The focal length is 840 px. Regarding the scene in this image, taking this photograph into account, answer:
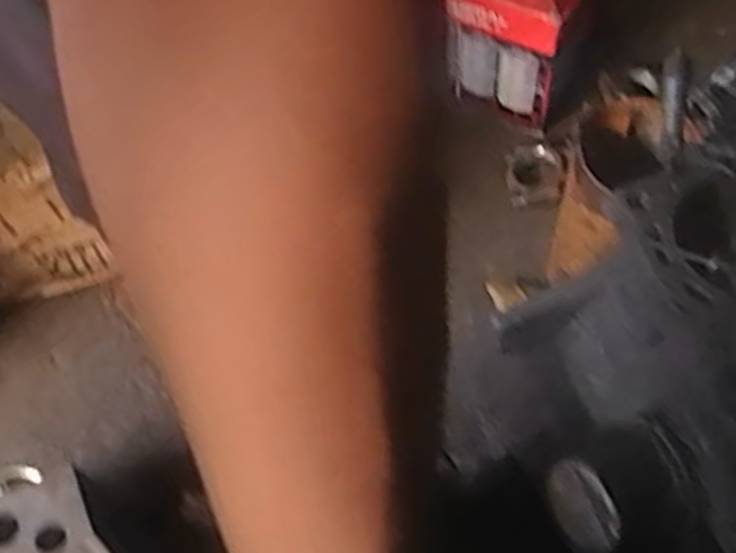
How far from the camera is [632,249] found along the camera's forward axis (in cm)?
50.7

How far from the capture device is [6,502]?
394mm

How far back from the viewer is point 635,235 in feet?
1.65

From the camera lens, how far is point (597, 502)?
485mm

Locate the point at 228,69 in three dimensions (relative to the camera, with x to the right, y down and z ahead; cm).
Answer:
(-2.6, -3.9, 16.4)

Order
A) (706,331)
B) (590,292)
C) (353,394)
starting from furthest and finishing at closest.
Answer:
(590,292) > (706,331) > (353,394)

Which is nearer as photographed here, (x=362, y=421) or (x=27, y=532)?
(x=362, y=421)

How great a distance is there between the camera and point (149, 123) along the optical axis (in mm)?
177

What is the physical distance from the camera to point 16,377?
78.3 cm

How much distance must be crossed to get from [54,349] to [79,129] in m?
0.65

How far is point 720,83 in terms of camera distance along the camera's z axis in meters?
0.83

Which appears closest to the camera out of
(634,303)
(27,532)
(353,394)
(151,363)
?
(353,394)

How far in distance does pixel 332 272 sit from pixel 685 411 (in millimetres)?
393

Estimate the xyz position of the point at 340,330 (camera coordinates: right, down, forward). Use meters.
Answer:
(-0.006, 0.011, 0.177)

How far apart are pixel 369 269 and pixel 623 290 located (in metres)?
0.39

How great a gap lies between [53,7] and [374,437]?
0.12 metres

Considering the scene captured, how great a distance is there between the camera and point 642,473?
52.6cm

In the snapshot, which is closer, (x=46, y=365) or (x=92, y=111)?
(x=92, y=111)

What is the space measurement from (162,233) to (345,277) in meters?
0.04

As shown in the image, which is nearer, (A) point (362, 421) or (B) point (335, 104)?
(B) point (335, 104)

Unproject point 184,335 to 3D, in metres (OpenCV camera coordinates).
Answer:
(-0.042, 0.014, 0.195)

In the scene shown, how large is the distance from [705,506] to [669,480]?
2.6cm

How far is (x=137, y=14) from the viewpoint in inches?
6.65
